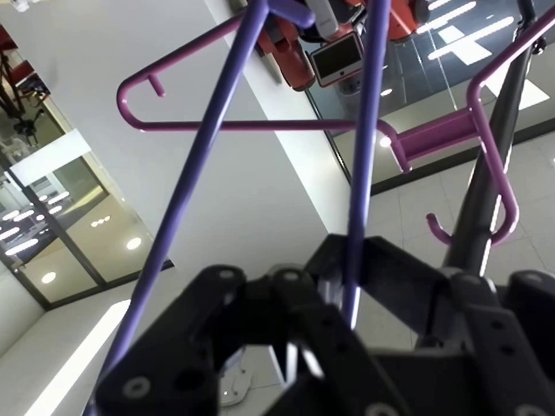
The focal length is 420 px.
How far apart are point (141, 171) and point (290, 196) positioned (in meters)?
0.892

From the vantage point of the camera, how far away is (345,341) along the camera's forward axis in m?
0.090

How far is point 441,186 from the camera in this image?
8.879 feet

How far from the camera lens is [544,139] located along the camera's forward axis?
8.750 feet

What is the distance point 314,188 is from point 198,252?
33.09 inches

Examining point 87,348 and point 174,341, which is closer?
point 174,341

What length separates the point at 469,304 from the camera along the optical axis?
0.347ft

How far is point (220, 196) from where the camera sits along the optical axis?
239.3 cm

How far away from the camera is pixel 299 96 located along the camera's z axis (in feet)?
8.910

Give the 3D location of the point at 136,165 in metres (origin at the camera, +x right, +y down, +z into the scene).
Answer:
(-0.815, -0.246, 2.455)

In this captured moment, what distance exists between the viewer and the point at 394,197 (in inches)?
114.04

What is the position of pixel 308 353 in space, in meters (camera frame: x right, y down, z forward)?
(0.007, 0.032, 0.092)

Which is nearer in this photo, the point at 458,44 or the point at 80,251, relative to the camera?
the point at 458,44

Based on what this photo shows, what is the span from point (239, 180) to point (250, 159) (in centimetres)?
15.1

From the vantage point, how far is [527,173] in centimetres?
245.3

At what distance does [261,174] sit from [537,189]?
148.8 centimetres

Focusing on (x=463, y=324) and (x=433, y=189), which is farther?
(x=433, y=189)

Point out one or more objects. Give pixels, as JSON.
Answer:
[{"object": "purple hanger", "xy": [366, 144]}, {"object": "pink hanger", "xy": [496, 153]}]
